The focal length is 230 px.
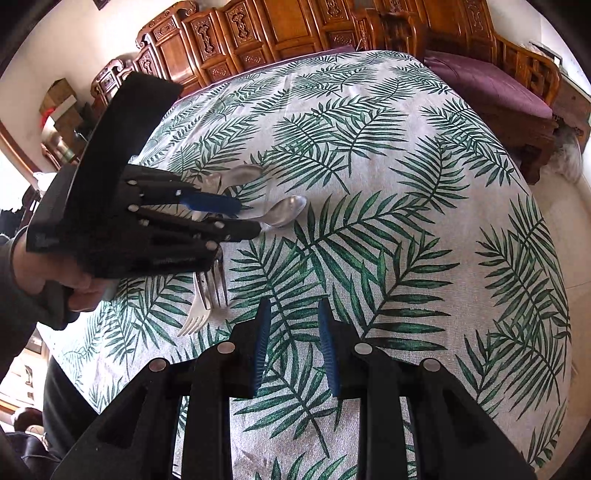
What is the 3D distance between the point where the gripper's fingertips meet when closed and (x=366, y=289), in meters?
0.055

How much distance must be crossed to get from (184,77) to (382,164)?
1459mm

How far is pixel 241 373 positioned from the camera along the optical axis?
70mm

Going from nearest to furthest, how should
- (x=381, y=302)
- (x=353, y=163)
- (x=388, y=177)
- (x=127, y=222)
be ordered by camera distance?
(x=127, y=222) → (x=381, y=302) → (x=388, y=177) → (x=353, y=163)

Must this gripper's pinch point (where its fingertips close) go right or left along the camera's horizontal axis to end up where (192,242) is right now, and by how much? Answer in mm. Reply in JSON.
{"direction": "left", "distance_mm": 60}

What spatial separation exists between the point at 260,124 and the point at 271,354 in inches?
12.13

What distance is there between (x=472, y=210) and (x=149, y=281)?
33.1cm

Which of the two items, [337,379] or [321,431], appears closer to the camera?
[337,379]

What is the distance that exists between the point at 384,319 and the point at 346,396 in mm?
84

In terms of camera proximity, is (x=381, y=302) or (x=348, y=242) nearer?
(x=381, y=302)

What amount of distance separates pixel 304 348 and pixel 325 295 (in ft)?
0.132

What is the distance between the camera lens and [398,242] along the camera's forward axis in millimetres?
160

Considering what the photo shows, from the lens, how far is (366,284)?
0.501 ft

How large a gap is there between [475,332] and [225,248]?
0.715 ft

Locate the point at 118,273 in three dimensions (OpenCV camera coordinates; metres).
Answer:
(-0.091, 0.012, 0.092)

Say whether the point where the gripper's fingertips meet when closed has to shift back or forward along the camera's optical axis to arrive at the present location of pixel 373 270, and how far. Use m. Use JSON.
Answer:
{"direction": "forward", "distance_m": 0.027}

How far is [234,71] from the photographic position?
3.129ft

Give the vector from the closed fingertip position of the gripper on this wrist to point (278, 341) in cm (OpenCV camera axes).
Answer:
(-1.2, 2.8, 2.2)

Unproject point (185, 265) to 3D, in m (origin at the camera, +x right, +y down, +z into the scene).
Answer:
(-0.061, 0.009, 0.117)

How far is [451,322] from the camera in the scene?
0.398 ft

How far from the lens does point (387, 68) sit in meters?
0.327

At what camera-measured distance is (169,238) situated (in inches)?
4.47

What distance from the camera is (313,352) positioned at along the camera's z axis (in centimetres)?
14.1

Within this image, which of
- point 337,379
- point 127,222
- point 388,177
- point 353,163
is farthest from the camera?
point 353,163

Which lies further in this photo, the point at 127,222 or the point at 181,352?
the point at 181,352

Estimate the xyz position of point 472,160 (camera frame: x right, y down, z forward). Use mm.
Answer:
(192, -96, 175)

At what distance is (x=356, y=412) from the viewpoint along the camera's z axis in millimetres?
113
